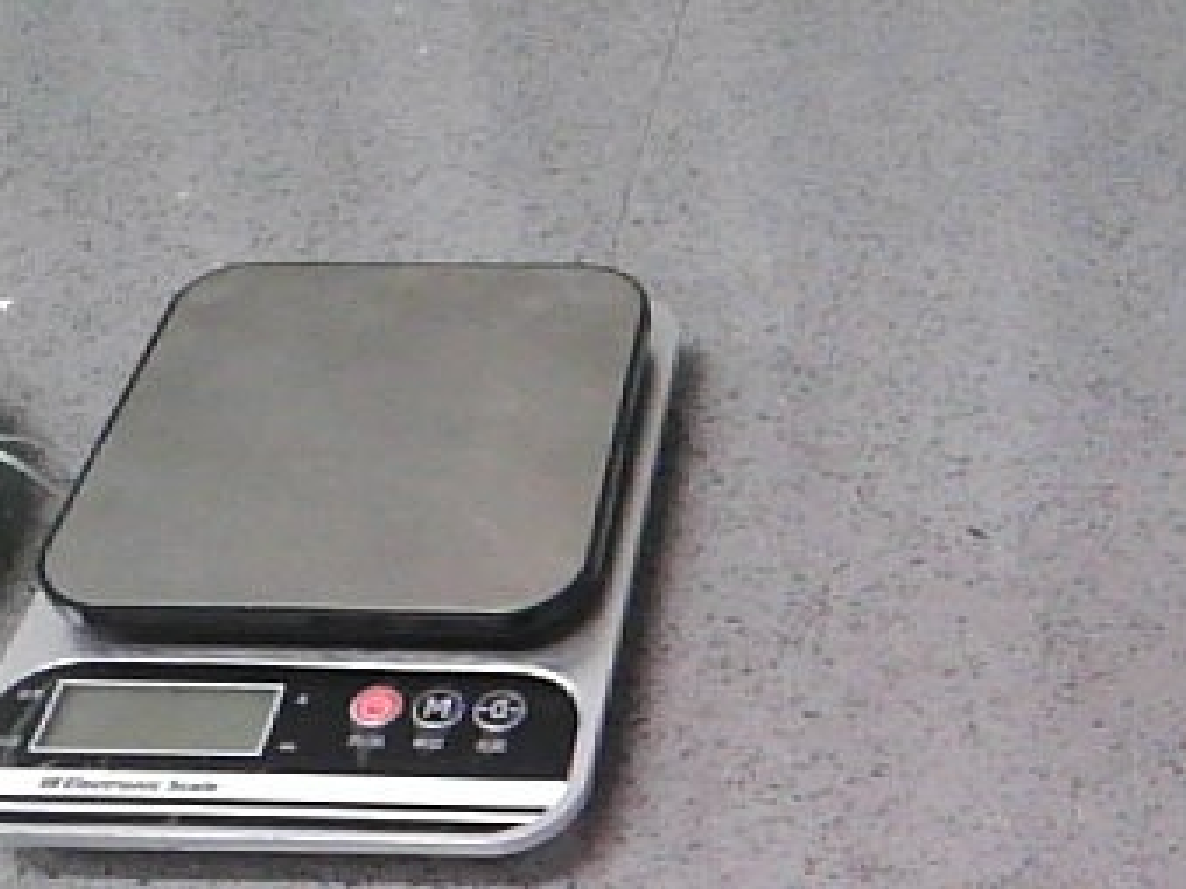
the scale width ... 5.6 inches.
